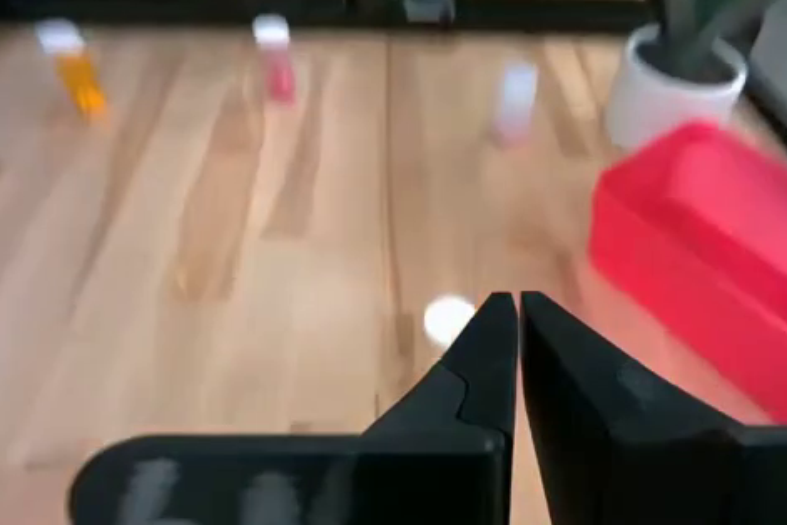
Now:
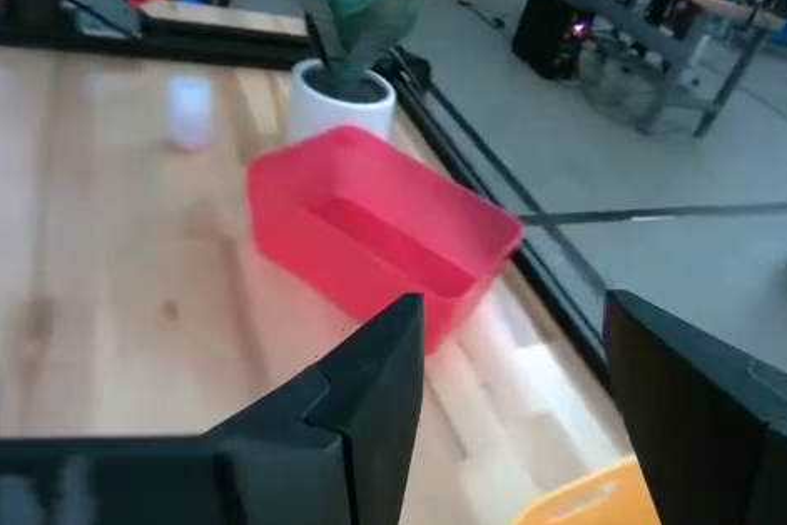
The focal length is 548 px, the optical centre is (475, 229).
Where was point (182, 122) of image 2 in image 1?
[509, 114]
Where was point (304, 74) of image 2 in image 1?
[637, 51]
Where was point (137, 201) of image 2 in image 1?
[471, 203]
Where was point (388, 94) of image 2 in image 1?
[738, 74]
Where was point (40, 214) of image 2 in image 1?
[391, 218]
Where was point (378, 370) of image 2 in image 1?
on the gripper
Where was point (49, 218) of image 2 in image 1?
[398, 222]
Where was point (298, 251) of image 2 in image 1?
[649, 282]
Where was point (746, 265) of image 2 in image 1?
out of view
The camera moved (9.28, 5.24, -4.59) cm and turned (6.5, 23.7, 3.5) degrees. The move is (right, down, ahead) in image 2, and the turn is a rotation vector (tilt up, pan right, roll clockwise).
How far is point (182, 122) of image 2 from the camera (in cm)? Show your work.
In image 1: (509, 114)
Lens distortion: small
With the camera's turn undone = (509, 114) rotated by (-6.5, -23.7, -3.5) degrees = (270, 178)
Parallax in x = 270 - 182 = 88 px
Pixels from centre = 270 - 475 = -205 px
Depth = (focal length * move right - pixels from centre * move ahead) / parallax = (548 * 9.28 - (-205) * (-4.59)) / 88 = (5085.44 - 940.95) / 88 = 4144.49 / 88 = 47.1 cm
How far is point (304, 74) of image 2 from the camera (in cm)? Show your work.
In image 1: (637, 51)
Lens distortion: small
With the camera's turn undone = (637, 51) rotated by (-6.5, -23.7, -3.5) degrees = (395, 120)
Parallax in x = 395 - 304 = 91 px
Pixels from centre = 395 - 475 = -80 px
Depth = (focal length * move right - pixels from centre * move ahead) / parallax = (548 * 9.28 - (-80) * (-4.59)) / 91 = (5085.44 - 367.2) / 91 = 4718.24 / 91 = 51.8 cm
